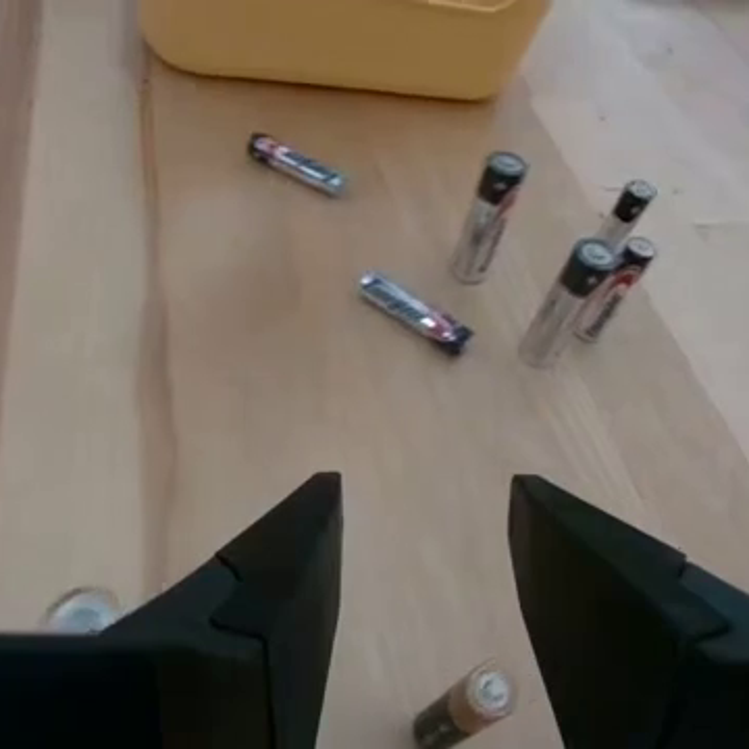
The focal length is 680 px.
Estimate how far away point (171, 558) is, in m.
0.173
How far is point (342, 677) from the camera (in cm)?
16.3
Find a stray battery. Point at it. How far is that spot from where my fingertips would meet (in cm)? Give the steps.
Where the fingertips would meet: at (433, 493), depth ≈ 10.9 cm
Stray battery: at (267, 148), depth ≈ 27.0 cm
Ahead = object depth - fingertip depth = 27.0 - 10.9 = 16.1 cm
Right of the fingertips ≈ -5.1 cm
Down from the fingertips ≈ -11.1 cm
Straight-line distance = √(ahead² + right² + down²) = √(16.1² + (-5.1)² + (-11.1)²) = 20.2 cm
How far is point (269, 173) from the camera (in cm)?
27.4
